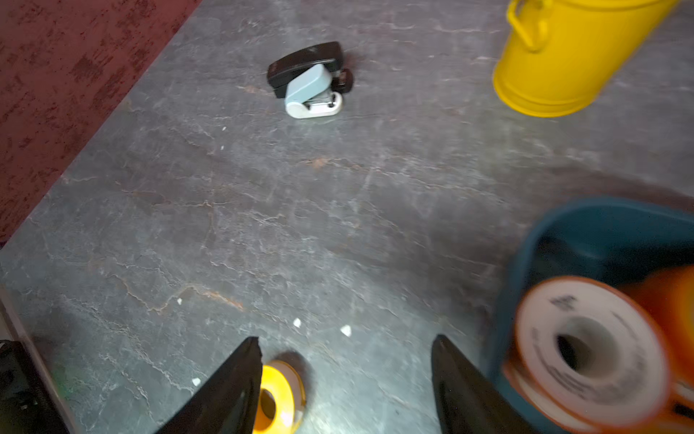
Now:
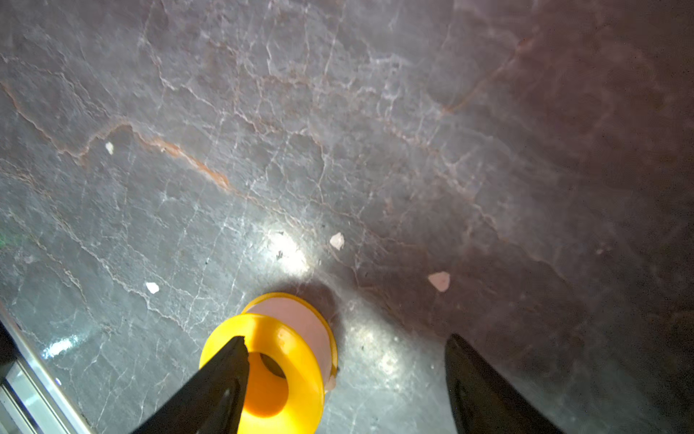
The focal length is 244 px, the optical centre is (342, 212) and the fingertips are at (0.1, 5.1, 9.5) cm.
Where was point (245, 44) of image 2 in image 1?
[250, 241]
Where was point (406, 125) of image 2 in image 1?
[319, 262]
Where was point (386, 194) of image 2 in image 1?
[316, 294]
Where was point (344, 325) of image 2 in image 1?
[305, 370]
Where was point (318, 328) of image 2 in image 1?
[292, 375]
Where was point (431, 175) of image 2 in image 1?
[333, 281]
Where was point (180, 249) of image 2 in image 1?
[215, 350]
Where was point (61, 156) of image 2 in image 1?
[150, 312]
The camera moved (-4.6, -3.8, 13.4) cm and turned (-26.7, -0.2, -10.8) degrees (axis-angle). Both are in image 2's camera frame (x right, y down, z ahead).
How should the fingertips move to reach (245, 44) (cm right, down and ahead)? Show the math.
Match in image 1: (250, 241)
Lens distortion: small, but non-square pixels can throw off triangulation
Depth ~ 11.7 cm
Right of the camera ~ -4.6 cm
Down from the camera ~ -7.5 cm
Offset = (right, down, depth) - fingertips = (-4.6, -7.5, 11.7) - (0.1, 5.1, 9.5) = (-4.7, -12.6, 2.2) cm
Would closing now pinch that exact spot? no
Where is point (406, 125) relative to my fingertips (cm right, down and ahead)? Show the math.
Match in image 1: (319, 262)
Lens distortion: small
With the camera's turn undone = (319, 262) rotated by (26.7, 0.2, 10.8) degrees = (321, 141)
Shift in x = 321 - 406 = -85 px
Pixels from centre = 321 - 342 = -21 px
Depth = (focal length * move right - pixels from centre * move ahead) / shift = (244 * (-4.6) - (-21) * 13.4) / (-85) = (-1122.4 - (-281.4)) / (-85) = -841 / (-85) = 9.9 cm
Right of the camera ~ 2.6 cm
Down from the camera ~ -3.3 cm
Offset = (right, down, depth) - fingertips = (2.6, -3.3, 9.9) - (0.1, 5.1, 9.5) = (2.5, -8.4, 0.4) cm
Would closing now pinch that exact spot? no
